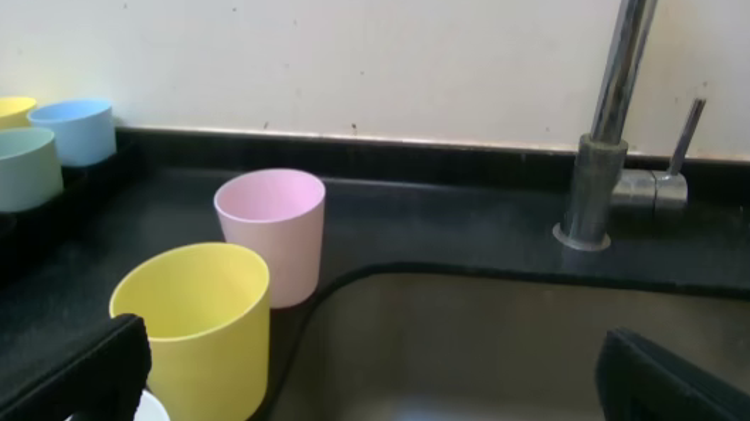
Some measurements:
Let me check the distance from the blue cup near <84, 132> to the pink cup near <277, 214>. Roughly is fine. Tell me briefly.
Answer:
Best guess: 25 centimetres.
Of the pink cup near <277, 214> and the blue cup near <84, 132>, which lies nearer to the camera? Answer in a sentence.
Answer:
It looks like the pink cup is nearer.
